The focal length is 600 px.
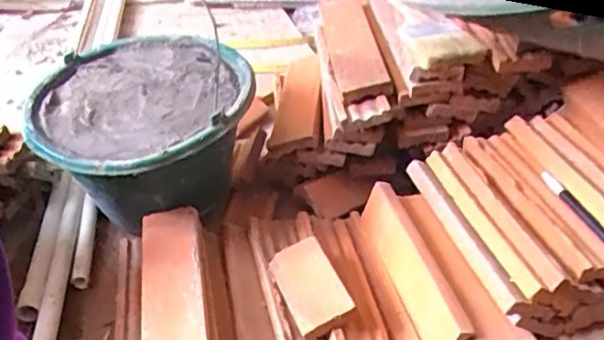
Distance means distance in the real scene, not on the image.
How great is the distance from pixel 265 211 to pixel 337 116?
0.160m

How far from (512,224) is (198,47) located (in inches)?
17.01

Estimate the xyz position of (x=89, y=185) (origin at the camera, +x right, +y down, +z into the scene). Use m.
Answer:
(-0.241, 0.017, 0.680)

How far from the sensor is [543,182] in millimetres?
638

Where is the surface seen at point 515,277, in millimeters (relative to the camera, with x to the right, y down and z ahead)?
(200, 101, 563)

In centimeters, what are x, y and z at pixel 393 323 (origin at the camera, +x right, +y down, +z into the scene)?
(9.7, 16.2, 63.3)

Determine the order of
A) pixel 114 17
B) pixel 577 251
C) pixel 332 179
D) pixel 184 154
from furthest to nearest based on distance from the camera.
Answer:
pixel 114 17 > pixel 332 179 > pixel 184 154 > pixel 577 251

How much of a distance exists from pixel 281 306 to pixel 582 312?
0.294 meters

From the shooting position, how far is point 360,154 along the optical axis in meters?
0.746

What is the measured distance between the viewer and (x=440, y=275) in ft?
2.027

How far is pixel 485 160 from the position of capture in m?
0.672

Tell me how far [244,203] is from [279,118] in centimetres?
12.2

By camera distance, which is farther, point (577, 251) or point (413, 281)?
point (413, 281)

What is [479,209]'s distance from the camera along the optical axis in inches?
23.87

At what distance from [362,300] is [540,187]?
225 mm

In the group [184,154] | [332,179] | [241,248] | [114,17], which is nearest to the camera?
[184,154]

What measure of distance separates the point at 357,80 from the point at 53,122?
35.1 centimetres

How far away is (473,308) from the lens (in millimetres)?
584

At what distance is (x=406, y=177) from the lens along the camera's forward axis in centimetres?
70.9

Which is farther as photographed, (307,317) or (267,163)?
(267,163)

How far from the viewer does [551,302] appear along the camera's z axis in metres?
0.555

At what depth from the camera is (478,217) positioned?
23.89 inches

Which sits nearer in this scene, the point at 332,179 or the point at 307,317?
the point at 307,317
